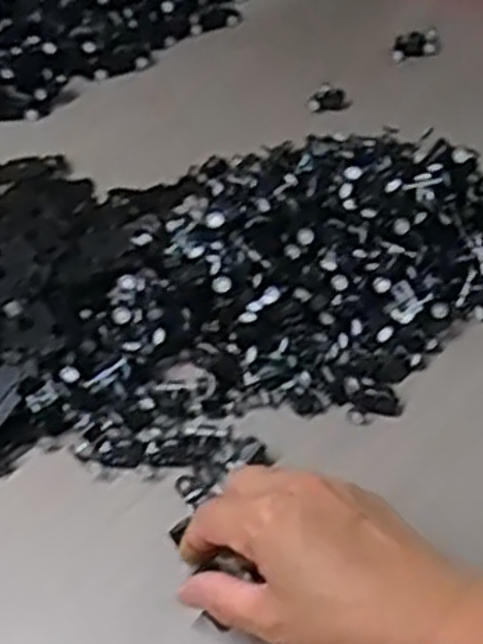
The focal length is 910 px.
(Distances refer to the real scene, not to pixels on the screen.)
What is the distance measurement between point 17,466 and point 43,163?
311 millimetres

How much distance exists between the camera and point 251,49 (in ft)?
2.937

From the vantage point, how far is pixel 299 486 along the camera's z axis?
0.377 meters

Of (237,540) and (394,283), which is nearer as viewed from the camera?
(237,540)

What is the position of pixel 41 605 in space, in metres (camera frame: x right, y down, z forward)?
(-0.099, 0.141, 0.450)

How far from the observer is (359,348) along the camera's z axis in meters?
0.541

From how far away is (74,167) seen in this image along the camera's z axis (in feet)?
2.469

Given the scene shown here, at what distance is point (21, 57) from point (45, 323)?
0.382 m

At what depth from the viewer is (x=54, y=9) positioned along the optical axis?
889 mm

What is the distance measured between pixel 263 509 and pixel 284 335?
0.196 metres

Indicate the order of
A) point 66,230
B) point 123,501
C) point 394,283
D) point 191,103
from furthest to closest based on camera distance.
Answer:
point 191,103 → point 66,230 → point 394,283 → point 123,501

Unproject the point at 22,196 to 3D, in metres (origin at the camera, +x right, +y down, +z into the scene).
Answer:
(-0.147, -0.083, 0.655)

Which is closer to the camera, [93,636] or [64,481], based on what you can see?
[93,636]

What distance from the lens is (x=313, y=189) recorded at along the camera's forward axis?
0.596 meters

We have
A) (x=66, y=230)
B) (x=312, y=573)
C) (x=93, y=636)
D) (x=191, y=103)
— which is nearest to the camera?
(x=312, y=573)

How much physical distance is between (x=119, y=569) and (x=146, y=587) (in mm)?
21

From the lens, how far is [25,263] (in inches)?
22.94

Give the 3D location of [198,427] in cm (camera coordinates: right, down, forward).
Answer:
(-2.4, 5.9, 51.0)

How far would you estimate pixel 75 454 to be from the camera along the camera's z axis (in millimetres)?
508

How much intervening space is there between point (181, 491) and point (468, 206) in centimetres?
27.1

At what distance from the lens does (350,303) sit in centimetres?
55.3

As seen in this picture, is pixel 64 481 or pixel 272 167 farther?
pixel 272 167

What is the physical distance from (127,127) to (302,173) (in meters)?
0.252
